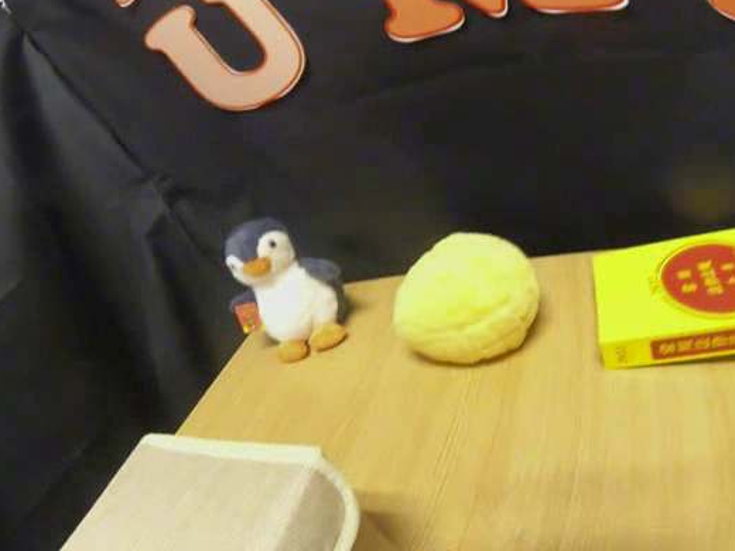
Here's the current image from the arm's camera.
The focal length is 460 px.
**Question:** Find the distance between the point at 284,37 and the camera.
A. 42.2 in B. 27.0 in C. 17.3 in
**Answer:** B

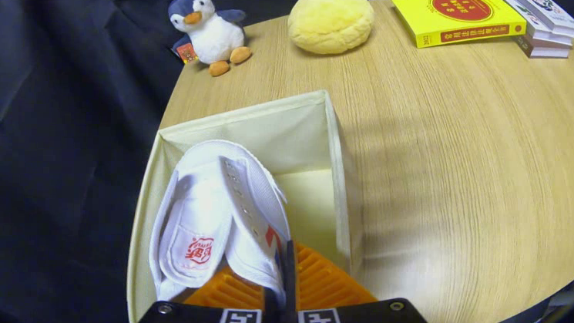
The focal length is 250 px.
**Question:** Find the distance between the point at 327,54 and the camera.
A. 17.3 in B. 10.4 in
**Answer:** A

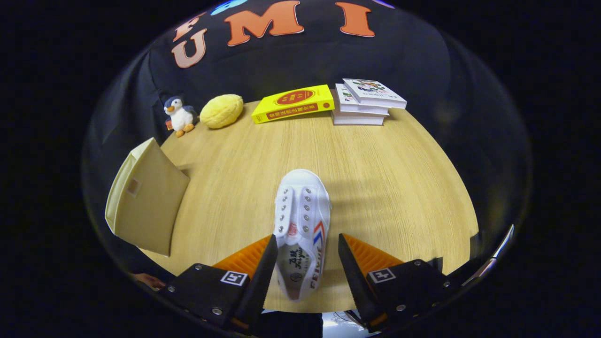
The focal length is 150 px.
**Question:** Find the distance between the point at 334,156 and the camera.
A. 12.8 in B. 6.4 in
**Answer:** A

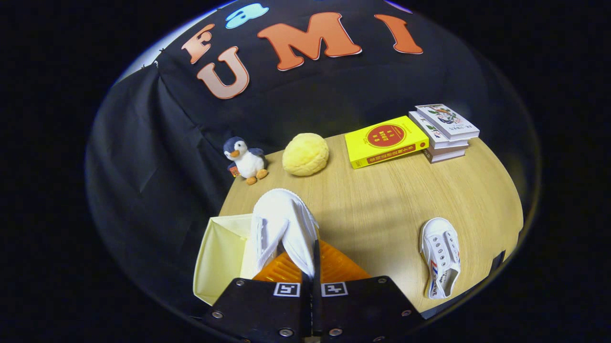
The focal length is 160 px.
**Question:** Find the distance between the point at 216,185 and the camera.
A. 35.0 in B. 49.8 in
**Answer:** A

